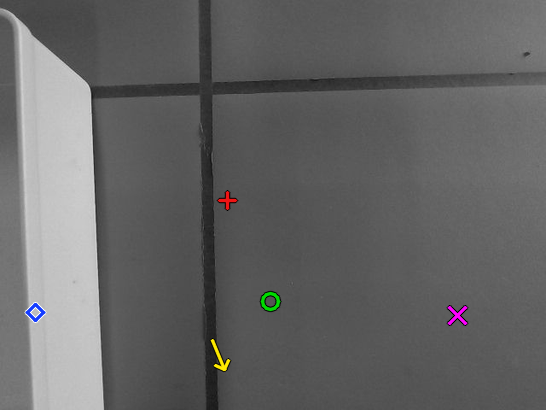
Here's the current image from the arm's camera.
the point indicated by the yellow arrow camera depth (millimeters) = 328
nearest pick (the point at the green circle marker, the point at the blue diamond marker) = point at the blue diamond marker
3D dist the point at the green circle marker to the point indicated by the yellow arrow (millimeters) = 68
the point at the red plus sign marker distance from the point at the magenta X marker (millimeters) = 210
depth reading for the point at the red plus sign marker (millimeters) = 327
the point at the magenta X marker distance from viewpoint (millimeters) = 323
